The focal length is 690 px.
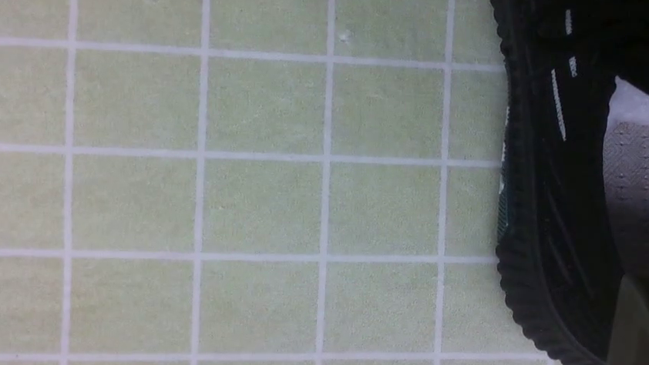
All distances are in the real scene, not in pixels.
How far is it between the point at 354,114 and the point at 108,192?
10.1cm

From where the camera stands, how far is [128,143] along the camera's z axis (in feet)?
0.922

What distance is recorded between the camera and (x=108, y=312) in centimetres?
28.3

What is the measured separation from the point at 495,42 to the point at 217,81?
0.115m

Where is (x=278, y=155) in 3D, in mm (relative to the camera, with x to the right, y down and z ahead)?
(-18, -11, 283)

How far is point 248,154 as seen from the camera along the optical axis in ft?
0.926

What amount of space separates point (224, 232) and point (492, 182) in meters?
0.111

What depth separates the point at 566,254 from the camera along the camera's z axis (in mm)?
230

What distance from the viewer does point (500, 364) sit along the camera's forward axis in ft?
0.941

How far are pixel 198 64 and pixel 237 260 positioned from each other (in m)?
0.080

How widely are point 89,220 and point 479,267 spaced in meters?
0.156

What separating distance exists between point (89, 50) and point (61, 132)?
0.110ft

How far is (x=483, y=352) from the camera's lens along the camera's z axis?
28.6 cm

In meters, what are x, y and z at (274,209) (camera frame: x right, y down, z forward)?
(-0.020, 0.011, 0.283)

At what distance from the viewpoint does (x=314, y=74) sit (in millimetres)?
282

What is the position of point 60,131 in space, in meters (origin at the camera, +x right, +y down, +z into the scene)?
(-0.101, -0.020, 0.280)

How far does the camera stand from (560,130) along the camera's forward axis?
0.224 meters

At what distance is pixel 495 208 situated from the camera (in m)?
0.285
